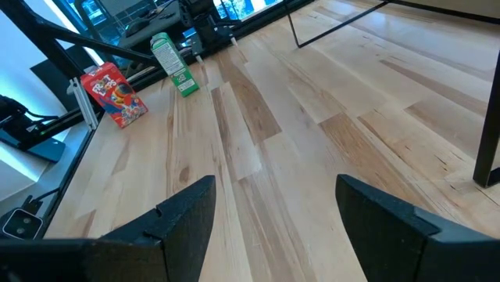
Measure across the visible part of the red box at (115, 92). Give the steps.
Physical size ~ 7.1 cm
Edge pixels: (100, 104), (128, 83)
Apparent size = sqrt((128 - 100)**2 + (104 - 83)**2) = 35 px
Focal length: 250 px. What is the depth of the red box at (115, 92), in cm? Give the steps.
Depth = focal length * physical size / apparent size = 250 * 7.1 / 35 = 50.7 cm
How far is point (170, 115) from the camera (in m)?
0.53
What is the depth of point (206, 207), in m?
0.09
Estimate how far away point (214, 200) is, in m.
0.10
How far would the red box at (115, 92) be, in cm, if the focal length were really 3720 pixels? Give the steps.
Depth = focal length * physical size / apparent size = 3720 * 7.1 / 35 = 754.6 cm
